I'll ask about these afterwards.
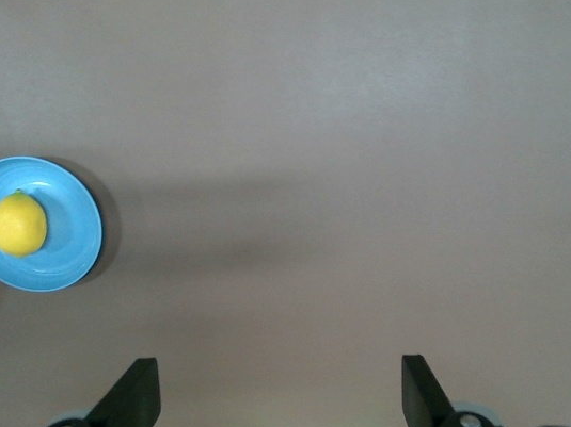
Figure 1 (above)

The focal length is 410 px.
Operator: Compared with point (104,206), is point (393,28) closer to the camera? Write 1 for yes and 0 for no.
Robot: 1
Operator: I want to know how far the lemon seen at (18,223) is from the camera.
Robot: Approx. 0.565 m.
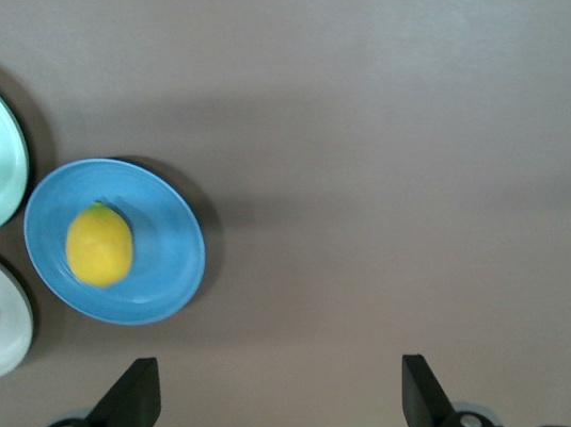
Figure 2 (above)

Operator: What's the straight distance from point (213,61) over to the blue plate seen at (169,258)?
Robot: Approx. 0.221 m.
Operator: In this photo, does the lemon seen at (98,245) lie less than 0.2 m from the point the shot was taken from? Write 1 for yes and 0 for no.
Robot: 0
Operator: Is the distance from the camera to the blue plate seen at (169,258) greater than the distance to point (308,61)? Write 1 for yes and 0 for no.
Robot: 1
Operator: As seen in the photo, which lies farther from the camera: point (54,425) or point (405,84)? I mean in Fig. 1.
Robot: Point (405,84).
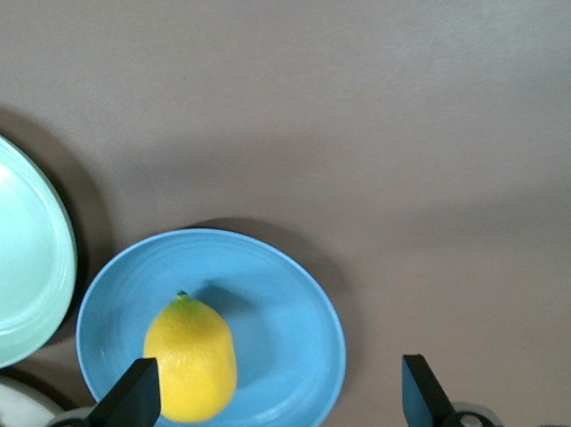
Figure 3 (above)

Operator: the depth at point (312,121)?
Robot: Approx. 0.280 m.
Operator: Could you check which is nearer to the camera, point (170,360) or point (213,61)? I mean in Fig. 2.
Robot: Point (213,61).
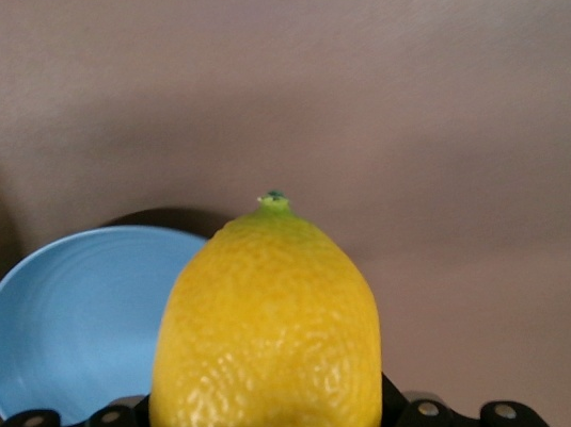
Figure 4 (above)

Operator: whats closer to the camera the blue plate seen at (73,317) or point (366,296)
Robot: Point (366,296).
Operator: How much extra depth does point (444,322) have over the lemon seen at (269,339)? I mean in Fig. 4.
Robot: Approx. 0.179 m.
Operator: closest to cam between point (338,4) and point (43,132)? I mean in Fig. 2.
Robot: Point (338,4).
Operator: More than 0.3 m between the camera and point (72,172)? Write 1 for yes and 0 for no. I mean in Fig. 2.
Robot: 1
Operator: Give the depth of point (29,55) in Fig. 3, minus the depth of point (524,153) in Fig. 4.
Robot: 0.055 m.
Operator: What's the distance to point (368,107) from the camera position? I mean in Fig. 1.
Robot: Approx. 0.560 m.
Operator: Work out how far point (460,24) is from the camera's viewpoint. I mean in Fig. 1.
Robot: Approx. 0.527 m.
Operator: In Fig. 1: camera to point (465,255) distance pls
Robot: Approx. 0.600 m.
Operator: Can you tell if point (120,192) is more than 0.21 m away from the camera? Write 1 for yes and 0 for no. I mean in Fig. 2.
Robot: 1
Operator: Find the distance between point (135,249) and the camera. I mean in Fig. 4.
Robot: Approx. 0.243 m.
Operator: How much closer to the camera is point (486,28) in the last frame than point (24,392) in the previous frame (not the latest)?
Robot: 0.140 m.
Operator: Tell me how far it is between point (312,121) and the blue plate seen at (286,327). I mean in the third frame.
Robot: Approx. 0.154 m.
